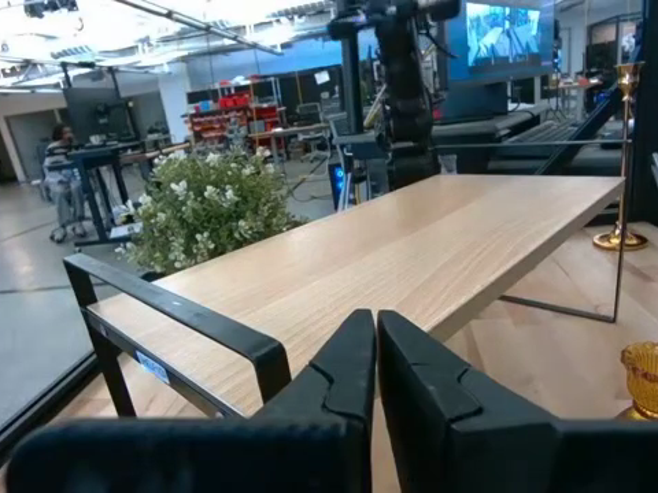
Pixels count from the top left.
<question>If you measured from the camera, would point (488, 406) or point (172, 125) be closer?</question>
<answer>point (488, 406)</answer>
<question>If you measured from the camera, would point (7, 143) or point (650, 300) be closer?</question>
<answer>point (650, 300)</answer>
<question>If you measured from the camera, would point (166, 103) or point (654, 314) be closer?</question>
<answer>point (654, 314)</answer>
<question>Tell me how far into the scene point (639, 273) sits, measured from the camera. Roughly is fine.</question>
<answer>around 0.54 meters</answer>
